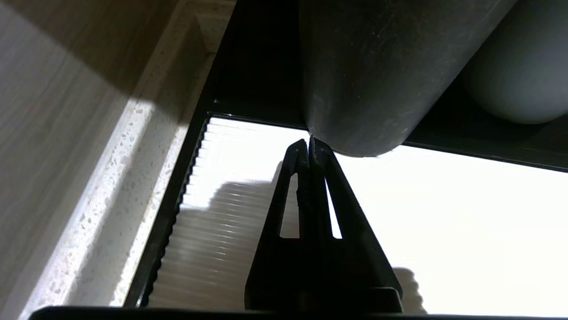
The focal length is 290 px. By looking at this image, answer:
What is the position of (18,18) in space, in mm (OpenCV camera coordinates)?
(-103, -57, 113)

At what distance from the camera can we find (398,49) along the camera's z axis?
80 millimetres

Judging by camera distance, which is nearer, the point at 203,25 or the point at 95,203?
the point at 95,203

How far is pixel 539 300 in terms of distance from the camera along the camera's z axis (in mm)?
122

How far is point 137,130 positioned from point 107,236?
2.59 inches

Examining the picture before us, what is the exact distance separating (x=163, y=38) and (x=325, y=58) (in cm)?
16.4

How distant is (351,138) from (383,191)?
0.033 m

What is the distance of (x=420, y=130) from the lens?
0.510 feet

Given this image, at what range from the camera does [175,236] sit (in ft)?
0.440

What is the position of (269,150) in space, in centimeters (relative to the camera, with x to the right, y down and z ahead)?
(-0.7, -0.7, 15.2)

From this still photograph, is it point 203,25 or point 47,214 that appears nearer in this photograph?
point 47,214

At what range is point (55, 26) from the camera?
0.128 m

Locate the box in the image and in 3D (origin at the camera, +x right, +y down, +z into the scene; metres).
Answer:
[443,230], at (0.075, 0.031, 0.134)

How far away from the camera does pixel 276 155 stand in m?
0.151

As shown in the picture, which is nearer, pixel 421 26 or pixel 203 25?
pixel 421 26

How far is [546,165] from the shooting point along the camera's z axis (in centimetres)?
14.6

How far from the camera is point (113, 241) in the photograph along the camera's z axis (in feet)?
0.555

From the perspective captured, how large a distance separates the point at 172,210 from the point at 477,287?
0.140 m
